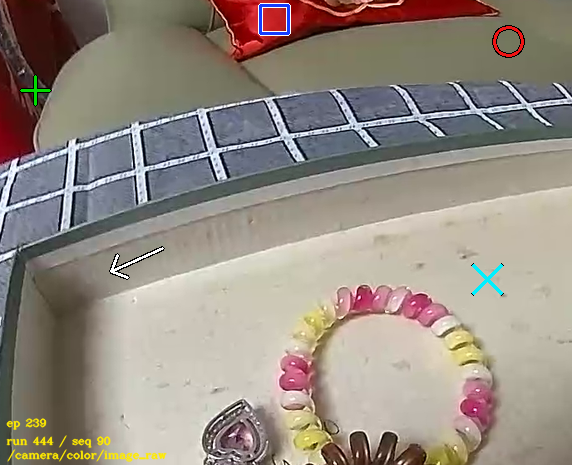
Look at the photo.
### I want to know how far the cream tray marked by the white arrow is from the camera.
180 millimeters.

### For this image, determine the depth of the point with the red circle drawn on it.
642 millimeters.

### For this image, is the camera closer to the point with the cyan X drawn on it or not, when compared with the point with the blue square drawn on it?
Yes.

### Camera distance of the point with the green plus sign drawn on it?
622 millimeters.

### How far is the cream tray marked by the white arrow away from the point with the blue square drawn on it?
598 millimeters.

